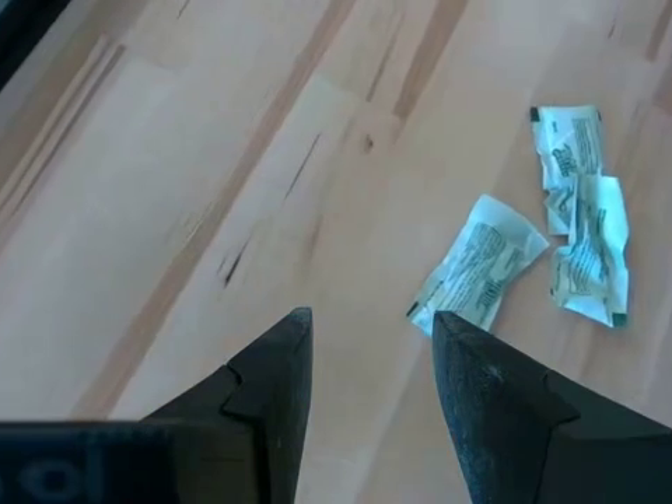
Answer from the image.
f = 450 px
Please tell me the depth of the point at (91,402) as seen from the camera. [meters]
0.152

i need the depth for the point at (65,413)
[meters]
0.150

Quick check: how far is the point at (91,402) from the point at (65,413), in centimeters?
0.9

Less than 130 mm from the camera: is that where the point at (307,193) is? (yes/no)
no

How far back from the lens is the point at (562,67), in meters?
0.204

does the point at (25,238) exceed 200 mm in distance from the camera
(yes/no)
no

